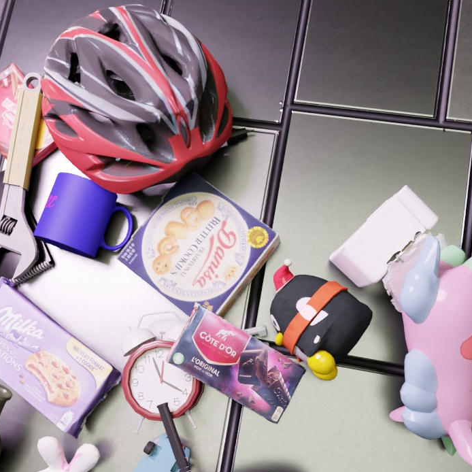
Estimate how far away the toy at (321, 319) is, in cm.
70.3
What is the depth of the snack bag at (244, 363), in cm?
70.9
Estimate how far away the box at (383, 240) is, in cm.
69.7
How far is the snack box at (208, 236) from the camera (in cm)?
76.0
